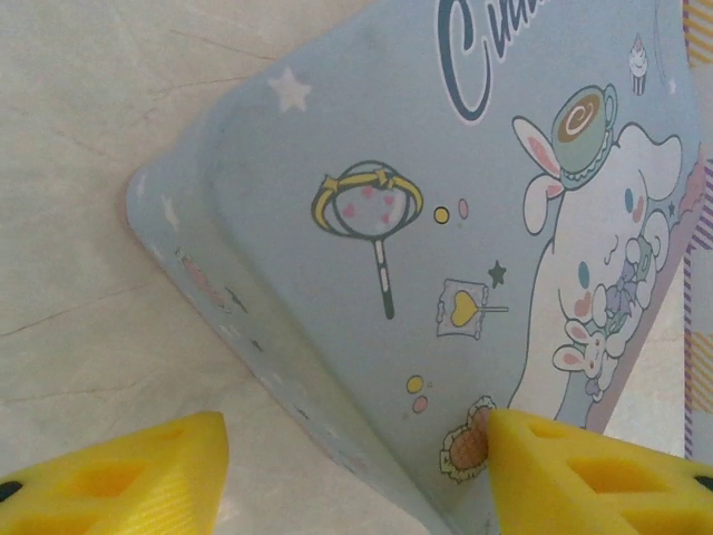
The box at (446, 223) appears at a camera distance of 8.0 cm.
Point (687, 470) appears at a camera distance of 6.5 cm.
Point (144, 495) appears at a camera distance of 6.1 cm.
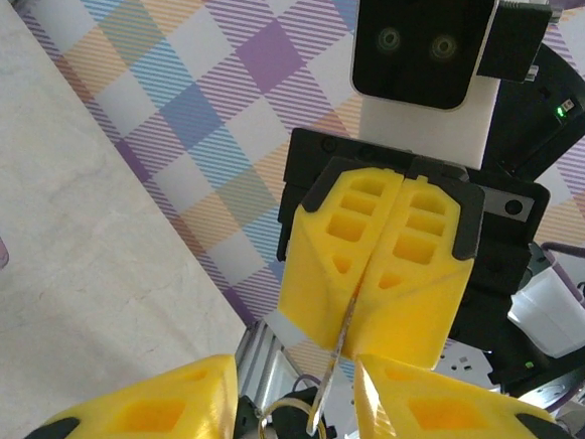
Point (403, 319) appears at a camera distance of 9.4 cm.
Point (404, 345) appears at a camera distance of 9.8 cm.
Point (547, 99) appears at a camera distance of 19.6 cm.
